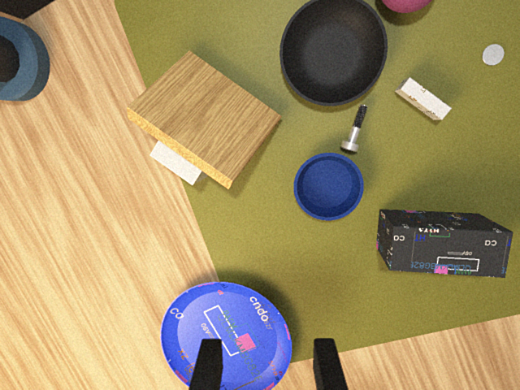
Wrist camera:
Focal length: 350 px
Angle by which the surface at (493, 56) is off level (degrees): 0
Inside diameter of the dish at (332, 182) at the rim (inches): 3
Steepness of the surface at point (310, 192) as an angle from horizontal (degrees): 1
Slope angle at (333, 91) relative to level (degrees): 36
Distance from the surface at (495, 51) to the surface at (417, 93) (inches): 4
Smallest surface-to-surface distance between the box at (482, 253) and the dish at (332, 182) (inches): 1
